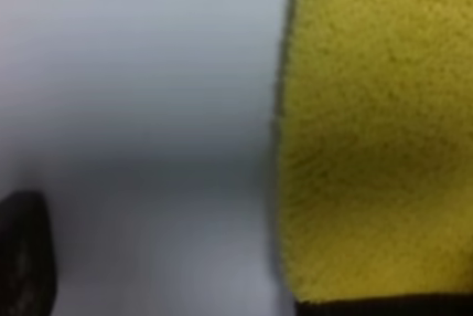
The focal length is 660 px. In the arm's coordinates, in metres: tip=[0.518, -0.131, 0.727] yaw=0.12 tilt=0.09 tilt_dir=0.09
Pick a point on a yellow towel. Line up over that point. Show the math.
Yellow towel: at (457, 70)
Spot straight below the gripper: (298, 237)
Gap right in the image ≈ 0.025 m
Gap up in the image ≈ 0.031 m
Image right, in the arm's axes = (cos(yaw), sin(yaw)) = (cos(0.12), sin(0.12)) = (0.993, 0.120)
Image up, in the arm's axes = (-sin(yaw), cos(yaw)) = (-0.120, 0.993)
Move = gap right × image right + gap up × image up = 0.025 × (0.993, 0.120) + 0.031 × (-0.120, 0.993) = (0.021, 0.034) m
New position = tip + move = (0.518, -0.131) + (0.021, 0.034) = (0.539, -0.097) m
Distance to move = √(0.021² + 0.034²) = 0.040 m
Lined up before moving (within 0.02 m)? 0.040 ≥ 0.02, so no
